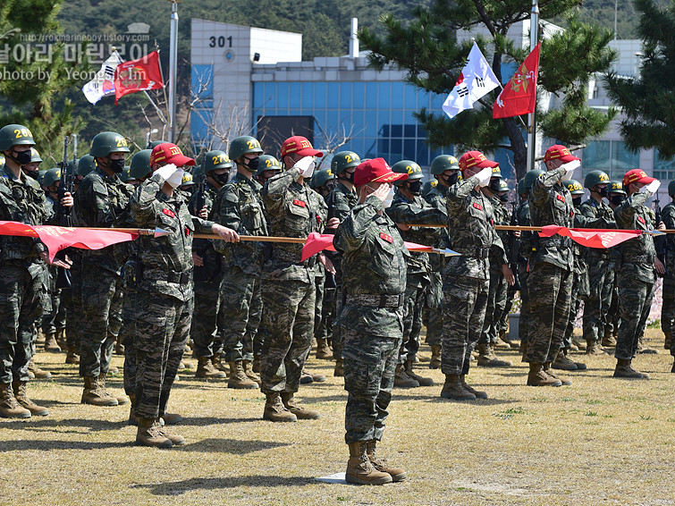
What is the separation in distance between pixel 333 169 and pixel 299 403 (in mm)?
3396

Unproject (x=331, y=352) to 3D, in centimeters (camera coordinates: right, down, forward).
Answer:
(-9, 148, 1473)

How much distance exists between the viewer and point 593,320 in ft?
48.1

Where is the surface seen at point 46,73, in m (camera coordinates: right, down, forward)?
(-5.90, -3.64, 20.17)

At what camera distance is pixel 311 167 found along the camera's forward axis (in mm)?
8664

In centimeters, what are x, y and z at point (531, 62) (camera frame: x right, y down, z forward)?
(340, -334, 1739)

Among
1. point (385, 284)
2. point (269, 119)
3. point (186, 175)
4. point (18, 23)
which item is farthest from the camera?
point (269, 119)

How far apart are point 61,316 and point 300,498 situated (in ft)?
29.1

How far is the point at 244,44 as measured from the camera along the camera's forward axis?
67.3m

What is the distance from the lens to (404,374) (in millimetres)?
11250

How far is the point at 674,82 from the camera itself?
18097 mm

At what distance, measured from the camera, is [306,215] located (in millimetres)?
9109

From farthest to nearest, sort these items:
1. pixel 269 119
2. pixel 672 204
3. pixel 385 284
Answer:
pixel 269 119, pixel 672 204, pixel 385 284

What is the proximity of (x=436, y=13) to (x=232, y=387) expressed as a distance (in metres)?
11.3

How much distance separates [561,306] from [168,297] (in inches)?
203

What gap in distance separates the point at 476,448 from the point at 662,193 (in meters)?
45.9

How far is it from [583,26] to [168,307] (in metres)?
12.9

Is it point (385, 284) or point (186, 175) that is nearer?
point (385, 284)

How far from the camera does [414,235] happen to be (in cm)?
1118

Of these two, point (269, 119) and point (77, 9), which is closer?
point (269, 119)

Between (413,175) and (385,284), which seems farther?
(413,175)

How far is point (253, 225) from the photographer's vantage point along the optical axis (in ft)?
34.8

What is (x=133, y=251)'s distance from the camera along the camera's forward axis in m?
8.13
